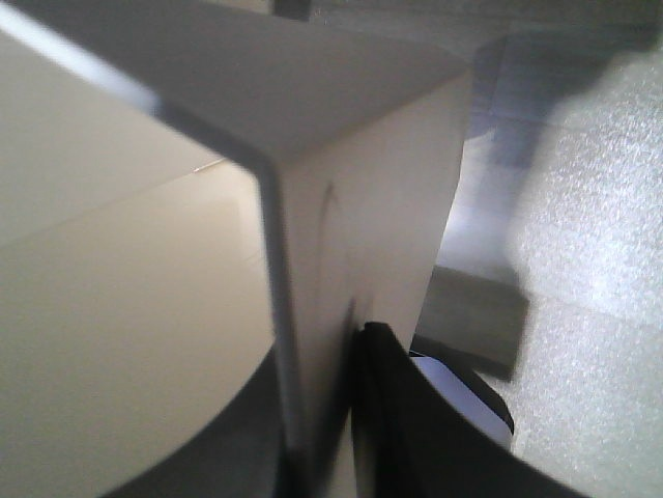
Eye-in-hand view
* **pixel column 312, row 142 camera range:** 0.083 m.
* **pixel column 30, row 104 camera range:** 0.334 m.
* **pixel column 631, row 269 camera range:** 0.653 m.
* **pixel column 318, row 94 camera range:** 0.108 m.
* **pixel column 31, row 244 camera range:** 0.362 m.
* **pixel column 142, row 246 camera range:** 0.406 m.
